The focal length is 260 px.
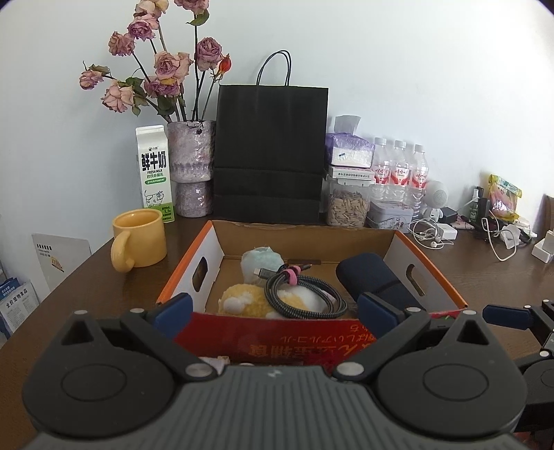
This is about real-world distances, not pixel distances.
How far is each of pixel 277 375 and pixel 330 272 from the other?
37.6cm

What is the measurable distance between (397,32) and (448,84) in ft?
0.716

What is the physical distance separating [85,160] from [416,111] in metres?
1.053

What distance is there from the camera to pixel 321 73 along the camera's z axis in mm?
582

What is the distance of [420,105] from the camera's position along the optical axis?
0.594 metres

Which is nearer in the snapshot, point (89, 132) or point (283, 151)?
point (283, 151)

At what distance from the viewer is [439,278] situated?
28.2cm

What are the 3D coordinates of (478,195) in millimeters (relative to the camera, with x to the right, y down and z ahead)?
(666, -116, 650)

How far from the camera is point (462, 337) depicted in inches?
2.80

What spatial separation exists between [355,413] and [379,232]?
417 millimetres

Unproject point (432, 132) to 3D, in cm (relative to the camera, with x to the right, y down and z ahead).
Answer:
(46.2, -29.2, 62.0)

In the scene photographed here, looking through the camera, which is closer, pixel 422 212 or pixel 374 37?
pixel 374 37

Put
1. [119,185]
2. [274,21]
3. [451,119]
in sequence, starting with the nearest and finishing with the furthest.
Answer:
[274,21] → [451,119] → [119,185]

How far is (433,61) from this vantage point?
0.534 m

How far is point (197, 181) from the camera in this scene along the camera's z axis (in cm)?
59.3

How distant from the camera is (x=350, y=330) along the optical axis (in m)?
0.220

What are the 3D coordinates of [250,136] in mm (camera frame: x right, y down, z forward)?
(-57, -215, 557)

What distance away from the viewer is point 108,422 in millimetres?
34

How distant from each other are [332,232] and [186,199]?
14.89 inches

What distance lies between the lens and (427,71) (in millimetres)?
550

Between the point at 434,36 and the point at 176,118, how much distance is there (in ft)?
2.596

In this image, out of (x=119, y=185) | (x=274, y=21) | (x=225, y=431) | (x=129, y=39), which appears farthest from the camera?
(x=119, y=185)

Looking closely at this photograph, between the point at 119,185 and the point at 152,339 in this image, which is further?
the point at 119,185
